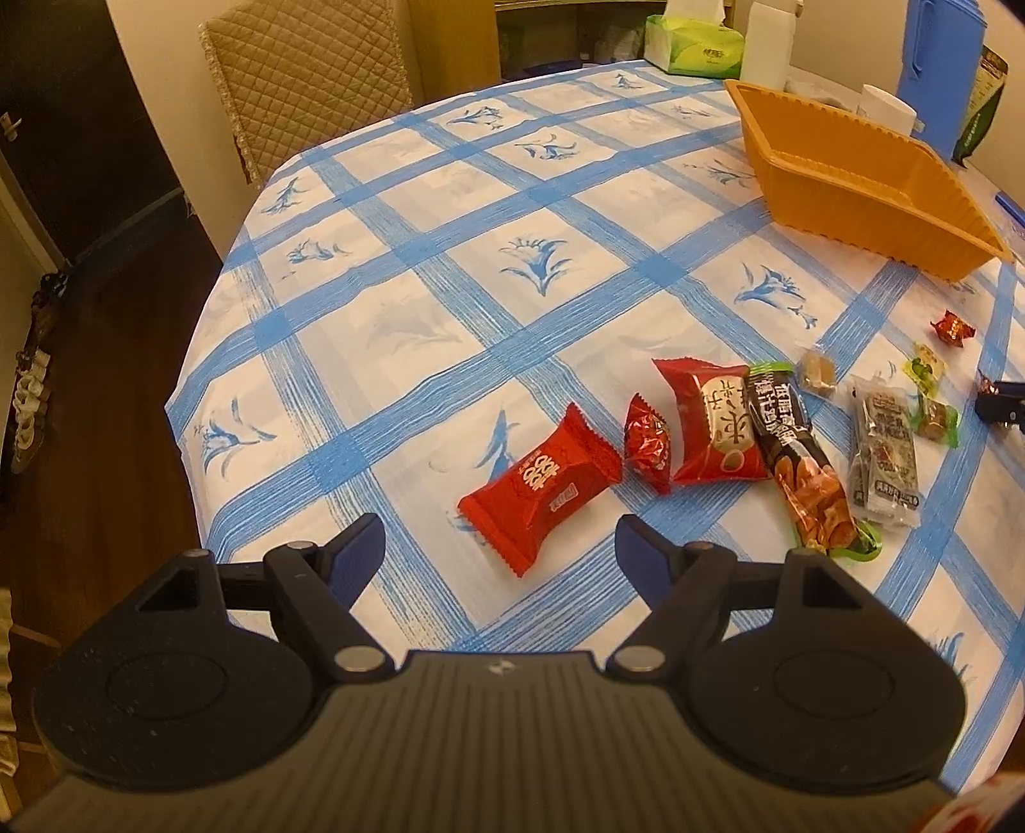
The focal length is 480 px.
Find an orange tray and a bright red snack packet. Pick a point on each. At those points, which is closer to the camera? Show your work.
Orange tray: pixel (866, 181), depth ≈ 37.0 cm
Bright red snack packet: pixel (574, 464), depth ≈ 18.6 cm
Comparison: 18.6 < 37.0
Answer: bright red snack packet
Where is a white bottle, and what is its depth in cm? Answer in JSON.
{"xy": [777, 41], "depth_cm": 41.8}
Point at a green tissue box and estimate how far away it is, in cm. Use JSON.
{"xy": [681, 47], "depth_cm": 50.0}
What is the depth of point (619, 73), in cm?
53.6
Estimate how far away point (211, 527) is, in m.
0.219
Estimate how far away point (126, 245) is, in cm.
187.5
